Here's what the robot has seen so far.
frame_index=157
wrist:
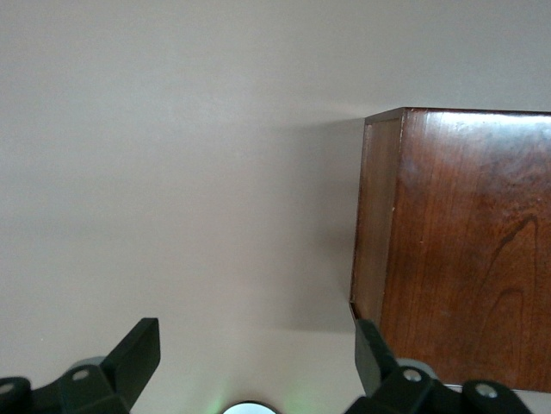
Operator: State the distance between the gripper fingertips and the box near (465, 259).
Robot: Distance from the fingertips to the box near (465, 259): 32.7 cm.
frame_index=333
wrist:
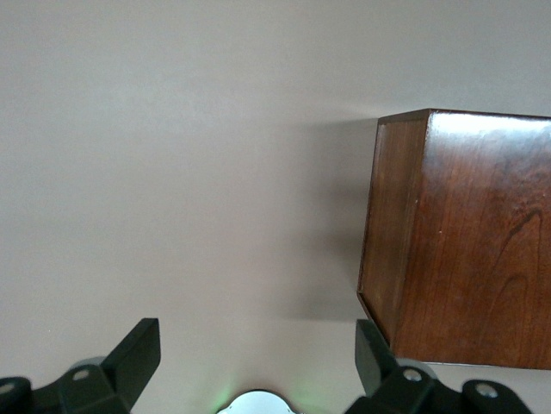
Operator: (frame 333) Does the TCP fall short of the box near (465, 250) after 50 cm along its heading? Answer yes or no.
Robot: no
